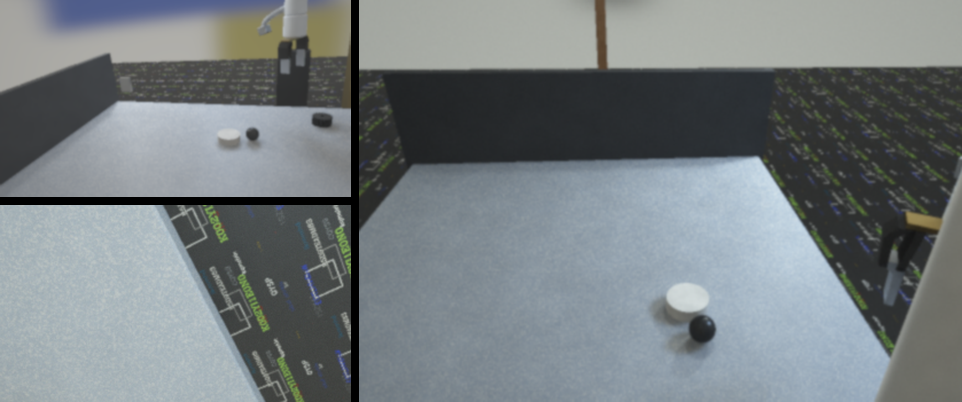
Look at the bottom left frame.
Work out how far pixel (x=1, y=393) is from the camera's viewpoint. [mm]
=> Looks like 268 millimeters.
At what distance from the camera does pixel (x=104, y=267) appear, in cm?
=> Roughly 22.6 centimeters from the viewpoint.
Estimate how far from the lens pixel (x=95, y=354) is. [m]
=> Roughly 0.245 meters.
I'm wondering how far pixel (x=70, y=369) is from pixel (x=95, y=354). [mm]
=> They're about 24 millimeters apart.
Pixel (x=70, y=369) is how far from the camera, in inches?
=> Estimated at 9.9 inches.
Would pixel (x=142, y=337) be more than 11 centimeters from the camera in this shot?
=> yes
